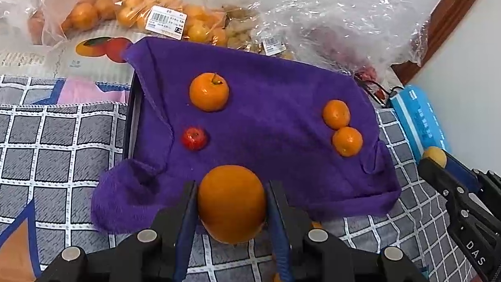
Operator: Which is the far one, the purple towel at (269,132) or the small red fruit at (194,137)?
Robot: the purple towel
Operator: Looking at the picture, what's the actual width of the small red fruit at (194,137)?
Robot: around 0.024 m
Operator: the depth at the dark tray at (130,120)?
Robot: around 0.228 m
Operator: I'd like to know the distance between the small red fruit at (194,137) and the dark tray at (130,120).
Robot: around 0.064 m
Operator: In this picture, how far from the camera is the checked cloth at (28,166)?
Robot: around 0.186 m
